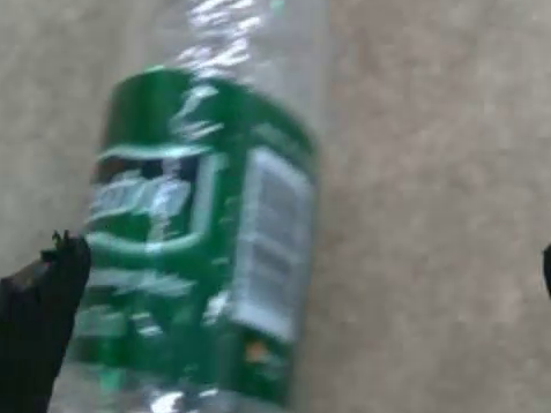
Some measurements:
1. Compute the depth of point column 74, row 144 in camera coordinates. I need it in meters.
0.180 m, roughly.
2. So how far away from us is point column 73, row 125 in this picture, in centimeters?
18.1 cm from the camera.
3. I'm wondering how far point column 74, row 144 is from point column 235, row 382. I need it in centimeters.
My estimate is 8.5 cm.
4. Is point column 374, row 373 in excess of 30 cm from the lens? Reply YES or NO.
NO
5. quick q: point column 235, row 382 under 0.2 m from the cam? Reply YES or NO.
YES
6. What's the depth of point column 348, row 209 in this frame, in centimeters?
Around 19.9 cm.
